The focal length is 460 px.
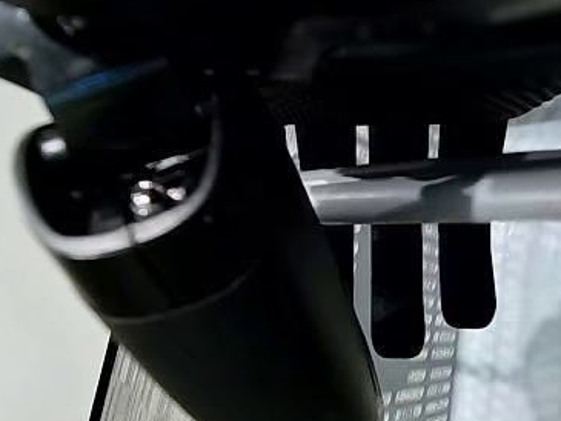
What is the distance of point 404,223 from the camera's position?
0.354 ft

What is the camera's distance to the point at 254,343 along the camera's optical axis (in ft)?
0.227

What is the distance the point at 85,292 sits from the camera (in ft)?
0.217

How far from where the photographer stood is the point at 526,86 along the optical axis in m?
0.068

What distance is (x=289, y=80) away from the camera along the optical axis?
0.224ft

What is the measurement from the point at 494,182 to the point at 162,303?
65 millimetres

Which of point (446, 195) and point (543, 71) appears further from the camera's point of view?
point (446, 195)

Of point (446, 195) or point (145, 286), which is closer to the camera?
point (145, 286)

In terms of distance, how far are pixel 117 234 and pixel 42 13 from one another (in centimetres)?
2.6

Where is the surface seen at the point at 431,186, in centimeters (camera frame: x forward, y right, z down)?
(9.7, 3.2, -0.5)

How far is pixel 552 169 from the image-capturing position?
8.1cm

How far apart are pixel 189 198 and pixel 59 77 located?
0.021 m

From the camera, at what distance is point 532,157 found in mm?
86

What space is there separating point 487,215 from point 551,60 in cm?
3.7

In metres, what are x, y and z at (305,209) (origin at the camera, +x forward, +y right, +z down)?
(0.072, 0.004, 0.000)

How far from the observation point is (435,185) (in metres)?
0.096

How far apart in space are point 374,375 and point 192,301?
4.9cm

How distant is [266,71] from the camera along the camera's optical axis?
0.215ft

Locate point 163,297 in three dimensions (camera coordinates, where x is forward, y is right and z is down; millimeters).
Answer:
(63, -15, 12)
